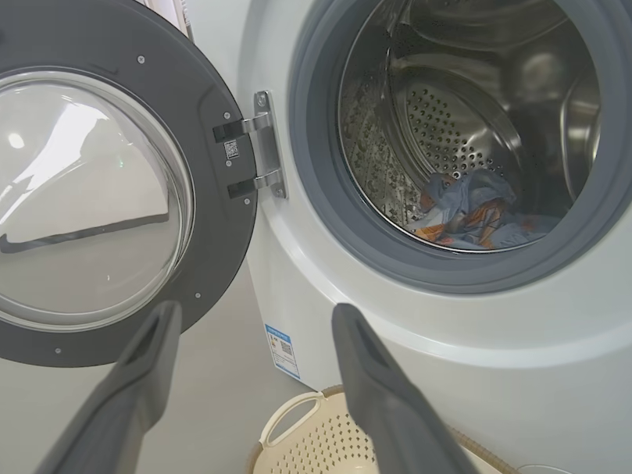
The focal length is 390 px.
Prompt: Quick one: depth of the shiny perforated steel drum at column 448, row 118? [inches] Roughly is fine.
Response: 26 in.

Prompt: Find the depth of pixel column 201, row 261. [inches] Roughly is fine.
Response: 19 in.

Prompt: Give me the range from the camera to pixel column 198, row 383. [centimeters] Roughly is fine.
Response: 72 cm.

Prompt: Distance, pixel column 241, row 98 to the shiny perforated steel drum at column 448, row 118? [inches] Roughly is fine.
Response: 14 in.

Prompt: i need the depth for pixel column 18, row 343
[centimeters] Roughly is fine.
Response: 40 cm.

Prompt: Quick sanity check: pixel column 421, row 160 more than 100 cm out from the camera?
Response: No.

